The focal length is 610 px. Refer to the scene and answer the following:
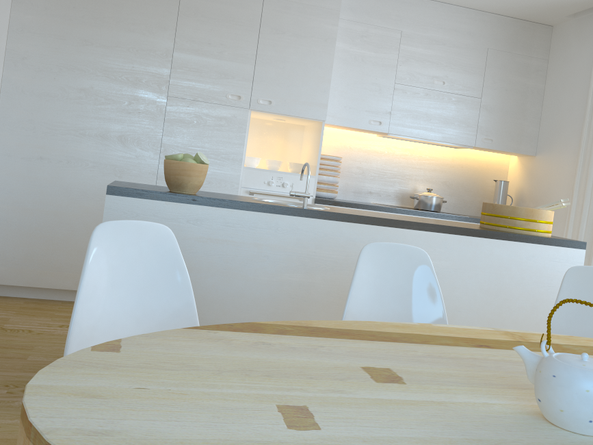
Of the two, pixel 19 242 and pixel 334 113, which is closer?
pixel 19 242

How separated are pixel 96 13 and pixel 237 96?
1.14m

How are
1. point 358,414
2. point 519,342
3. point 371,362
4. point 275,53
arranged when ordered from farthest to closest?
point 275,53
point 519,342
point 371,362
point 358,414

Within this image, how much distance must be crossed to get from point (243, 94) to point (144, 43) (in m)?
0.79

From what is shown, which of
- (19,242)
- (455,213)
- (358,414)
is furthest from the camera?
(455,213)

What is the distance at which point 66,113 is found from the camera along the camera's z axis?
417 centimetres

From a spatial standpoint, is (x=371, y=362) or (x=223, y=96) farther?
(x=223, y=96)

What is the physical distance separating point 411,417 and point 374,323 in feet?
2.11

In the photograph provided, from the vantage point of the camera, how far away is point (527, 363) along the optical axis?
1.11 meters

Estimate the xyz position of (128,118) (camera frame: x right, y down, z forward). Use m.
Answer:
(-1.20, -0.74, 4.27)

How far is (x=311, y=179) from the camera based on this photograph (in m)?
4.65

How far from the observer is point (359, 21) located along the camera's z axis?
4.80m

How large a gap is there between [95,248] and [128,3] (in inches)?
120

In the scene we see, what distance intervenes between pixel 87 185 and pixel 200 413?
3.65 m

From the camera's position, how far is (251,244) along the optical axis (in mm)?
2739

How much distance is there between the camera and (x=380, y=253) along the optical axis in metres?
2.14

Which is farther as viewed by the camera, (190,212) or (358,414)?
(190,212)

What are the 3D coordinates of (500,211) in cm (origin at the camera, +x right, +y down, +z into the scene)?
(109, -6, 322)

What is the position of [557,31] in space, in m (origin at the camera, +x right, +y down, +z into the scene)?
(2.27, -1.66, 5.14)

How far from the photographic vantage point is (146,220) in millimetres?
2620

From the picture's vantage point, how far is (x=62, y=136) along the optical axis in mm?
4183

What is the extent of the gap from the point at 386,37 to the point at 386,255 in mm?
3200

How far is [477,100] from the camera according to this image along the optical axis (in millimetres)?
5113
